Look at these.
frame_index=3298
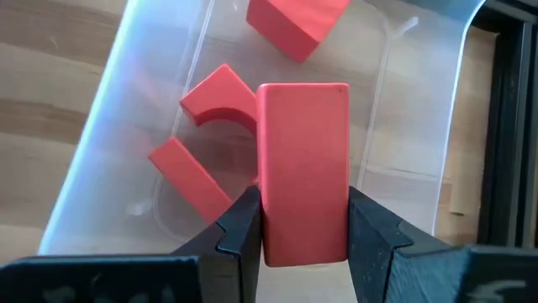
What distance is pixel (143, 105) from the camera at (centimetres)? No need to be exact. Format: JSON {"estimate_cm": 15}
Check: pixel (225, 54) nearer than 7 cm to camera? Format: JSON {"estimate": false}
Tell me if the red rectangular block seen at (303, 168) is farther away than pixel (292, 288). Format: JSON {"estimate": false}
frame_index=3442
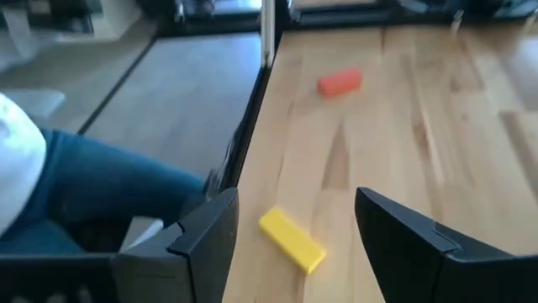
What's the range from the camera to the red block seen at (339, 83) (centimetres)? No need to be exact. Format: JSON {"estimate_cm": 41}
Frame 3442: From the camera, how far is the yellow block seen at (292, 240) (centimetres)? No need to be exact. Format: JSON {"estimate_cm": 26}
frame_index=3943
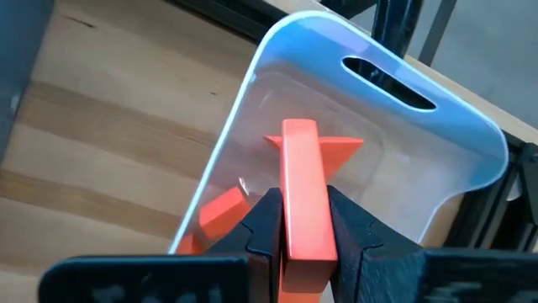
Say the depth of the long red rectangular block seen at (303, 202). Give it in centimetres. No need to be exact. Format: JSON {"estimate_cm": 9}
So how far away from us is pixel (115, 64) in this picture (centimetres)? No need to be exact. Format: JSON {"estimate_cm": 16}
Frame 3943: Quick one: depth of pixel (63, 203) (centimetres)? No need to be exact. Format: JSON {"estimate_cm": 16}
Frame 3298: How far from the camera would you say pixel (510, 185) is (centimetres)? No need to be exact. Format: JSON {"estimate_cm": 19}
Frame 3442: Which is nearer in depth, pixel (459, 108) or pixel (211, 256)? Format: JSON {"estimate": "pixel (211, 256)"}
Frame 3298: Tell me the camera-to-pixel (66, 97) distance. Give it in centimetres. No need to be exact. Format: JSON {"estimate_cm": 14}
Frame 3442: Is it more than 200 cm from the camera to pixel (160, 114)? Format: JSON {"estimate": false}
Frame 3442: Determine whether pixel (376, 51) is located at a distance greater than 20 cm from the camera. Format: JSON {"estimate": true}
